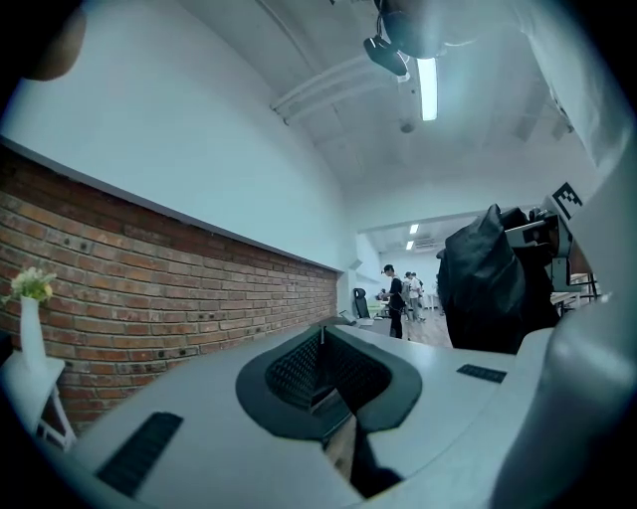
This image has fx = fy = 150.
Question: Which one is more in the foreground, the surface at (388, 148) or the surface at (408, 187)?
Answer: the surface at (388, 148)

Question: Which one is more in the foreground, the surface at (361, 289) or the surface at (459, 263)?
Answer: the surface at (459, 263)

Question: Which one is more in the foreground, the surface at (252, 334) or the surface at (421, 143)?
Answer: the surface at (252, 334)

